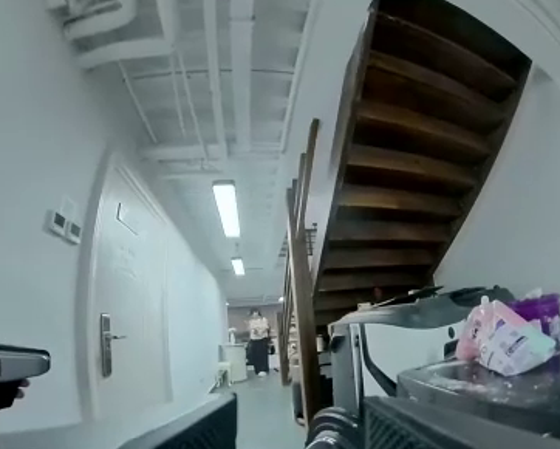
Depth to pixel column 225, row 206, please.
Approx. 2.40 m.
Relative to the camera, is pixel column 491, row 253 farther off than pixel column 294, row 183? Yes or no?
No.
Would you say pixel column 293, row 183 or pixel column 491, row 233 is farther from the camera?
Pixel column 293, row 183.
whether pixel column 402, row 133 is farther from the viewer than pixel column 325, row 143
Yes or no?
No.
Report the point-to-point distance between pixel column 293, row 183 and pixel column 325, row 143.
Approx. 0.73 m.
